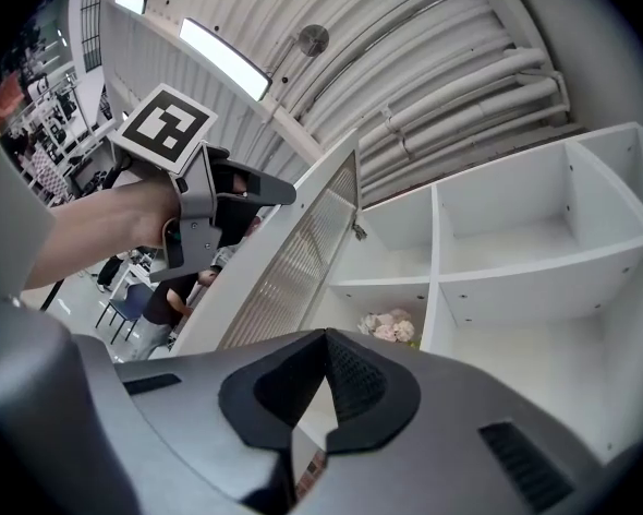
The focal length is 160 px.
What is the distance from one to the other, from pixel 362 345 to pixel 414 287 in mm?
257

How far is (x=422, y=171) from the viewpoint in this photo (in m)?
0.933

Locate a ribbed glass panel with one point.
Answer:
(292, 265)

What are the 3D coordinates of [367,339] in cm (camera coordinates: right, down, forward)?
(2.7, 4.9, 9.1)

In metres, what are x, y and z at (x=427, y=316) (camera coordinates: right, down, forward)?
(0.161, 0.093, 0.220)

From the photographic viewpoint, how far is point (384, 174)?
1.045 meters

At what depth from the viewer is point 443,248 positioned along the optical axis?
295 millimetres

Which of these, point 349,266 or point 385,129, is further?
point 385,129

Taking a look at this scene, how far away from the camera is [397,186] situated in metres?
1.109

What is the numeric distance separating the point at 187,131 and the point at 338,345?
0.184 metres

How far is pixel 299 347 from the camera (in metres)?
0.083

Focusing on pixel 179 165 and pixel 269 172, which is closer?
pixel 179 165

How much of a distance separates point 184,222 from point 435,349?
35.2 cm

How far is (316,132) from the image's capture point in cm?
134.4

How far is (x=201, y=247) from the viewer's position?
0.426ft

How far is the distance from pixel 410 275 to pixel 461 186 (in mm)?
342

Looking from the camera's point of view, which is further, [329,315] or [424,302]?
[329,315]

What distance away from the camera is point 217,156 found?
11.2 centimetres
